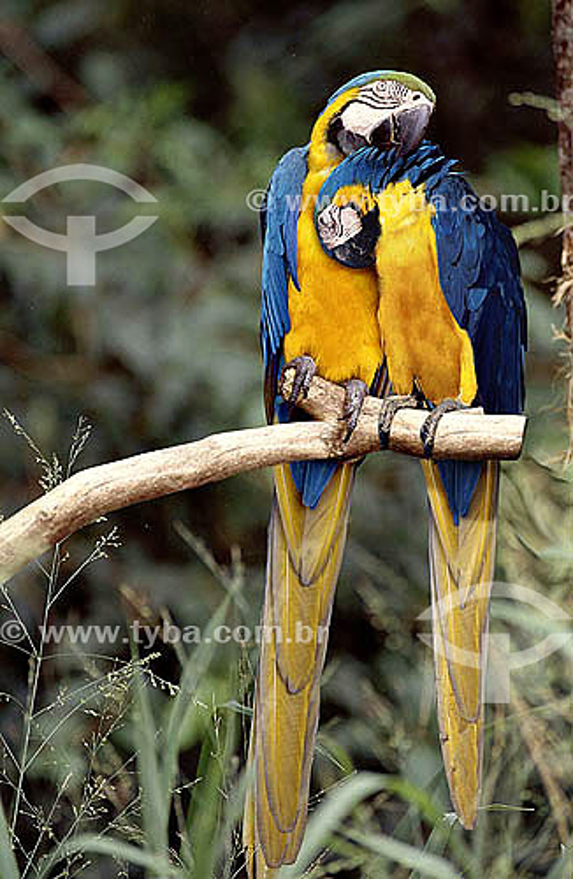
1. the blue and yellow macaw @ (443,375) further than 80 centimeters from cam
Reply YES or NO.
YES
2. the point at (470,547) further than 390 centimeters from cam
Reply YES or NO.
NO
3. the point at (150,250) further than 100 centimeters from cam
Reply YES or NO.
YES
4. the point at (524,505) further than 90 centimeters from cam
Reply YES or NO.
YES
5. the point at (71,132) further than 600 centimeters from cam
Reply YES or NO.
NO
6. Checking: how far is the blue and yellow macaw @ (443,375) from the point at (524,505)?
0.460 meters
